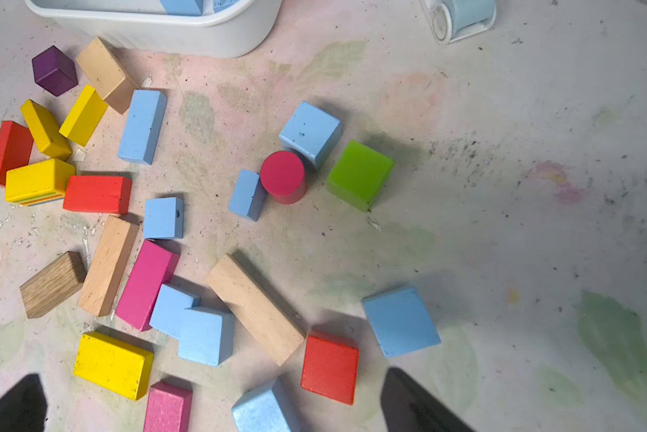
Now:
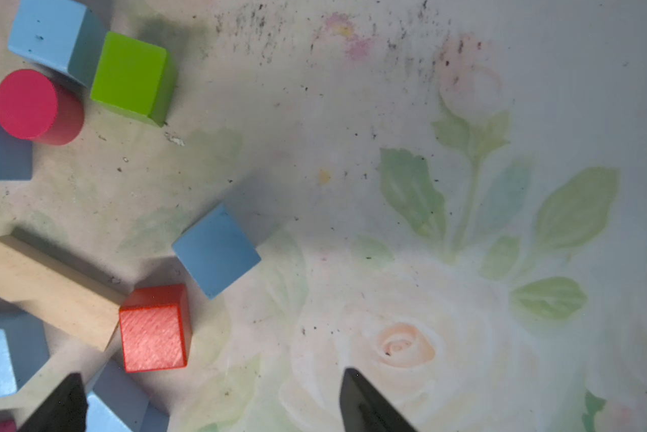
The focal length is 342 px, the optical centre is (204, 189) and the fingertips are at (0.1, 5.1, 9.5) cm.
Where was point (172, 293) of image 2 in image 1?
[348, 343]
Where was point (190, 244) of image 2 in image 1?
[379, 309]
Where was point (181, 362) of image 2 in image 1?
[347, 400]
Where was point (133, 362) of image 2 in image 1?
[308, 382]
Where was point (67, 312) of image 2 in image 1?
[260, 324]
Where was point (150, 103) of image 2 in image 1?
[371, 194]
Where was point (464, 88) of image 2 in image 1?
out of view
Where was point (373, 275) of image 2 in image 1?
[554, 409]
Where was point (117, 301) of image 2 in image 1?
[300, 331]
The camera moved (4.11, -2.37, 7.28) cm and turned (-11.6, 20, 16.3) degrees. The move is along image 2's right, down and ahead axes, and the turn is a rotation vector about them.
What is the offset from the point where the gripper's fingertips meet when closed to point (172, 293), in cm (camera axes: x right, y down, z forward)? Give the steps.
In image 1: (348, 343)
Lens distortion: small
Corrected for the turn = (348, 343) rotated by (11.6, -20, -16.3) degrees = (240, 233)
Disparity in x = 240 - 172 = 68 px
Pixels from centre = 240 - 204 = 36 px
Depth = (focal length * move right - pixels from centre * move ahead) / disparity = (342 * 4.11 - 36 * 7.28) / 68 = (1405.62 - 262.08) / 68 = 1143.54 / 68 = 16.8 cm
Right of the camera ~ -1.6 cm
Down from the camera ~ 4.8 cm
From the fingertips = (right, down, depth) - fingertips = (-1.6, 4.8, 16.8) - (0.1, 5.1, 9.5) = (-1.7, -0.3, 7.3) cm
Would the fingertips close on that exact spot? no
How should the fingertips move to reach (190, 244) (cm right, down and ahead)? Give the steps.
In image 1: (379, 309)
Lens distortion: small
Corrected for the turn = (379, 309) rotated by (11.6, -20, -16.3) degrees = (257, 197)
Disparity in x = 257 - 190 = 67 px
Pixels from centre = 257 - 204 = 53 px
Depth = (focal length * move right - pixels from centre * move ahead) / disparity = (342 * 4.11 - 53 * 7.28) / 67 = (1405.62 - 385.84) / 67 = 1019.78 / 67 = 15.2 cm
Right of the camera = (x - centre x) * depth / focal length = (190 - 204) * 15.2 / 342 = -0.6 cm
Down from the camera = (y - centre y) * depth / focal length = (244 - 189) * 15.2 / 342 = 2.4 cm
From the fingertips = (right, down, depth) - fingertips = (-0.6, 2.4, 15.2) - (0.1, 5.1, 9.5) = (-0.7, -2.7, 5.7) cm
Would the fingertips close on that exact spot? no
